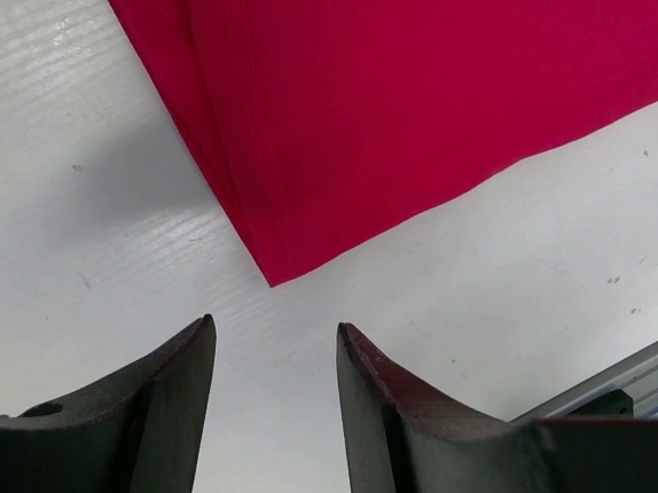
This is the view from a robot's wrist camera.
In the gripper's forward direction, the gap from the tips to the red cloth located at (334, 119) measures 0.096 m.
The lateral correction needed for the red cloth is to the right.
